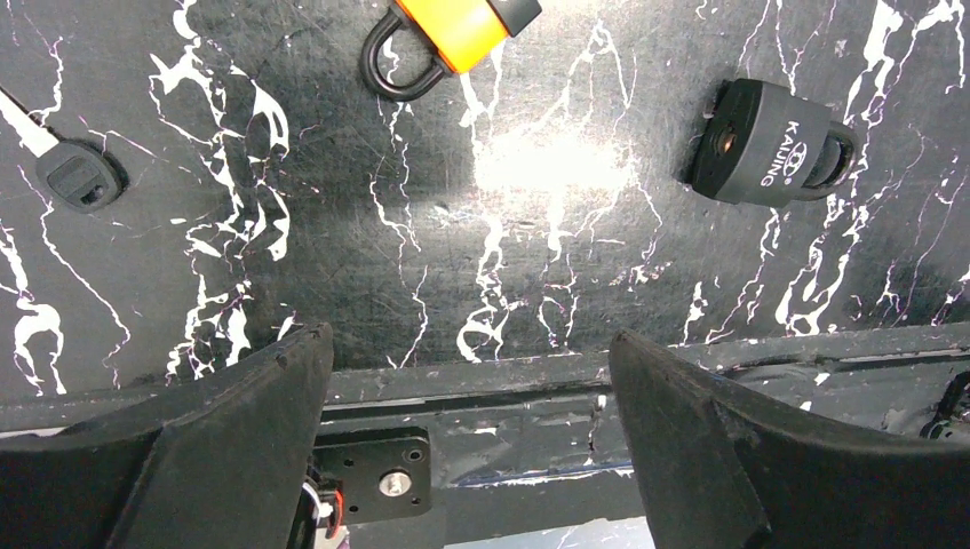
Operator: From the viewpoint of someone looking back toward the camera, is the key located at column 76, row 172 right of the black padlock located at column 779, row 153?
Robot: yes
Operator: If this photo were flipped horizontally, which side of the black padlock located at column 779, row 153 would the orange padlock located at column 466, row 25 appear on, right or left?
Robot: right
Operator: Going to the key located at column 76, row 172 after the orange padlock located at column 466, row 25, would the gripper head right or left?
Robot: left
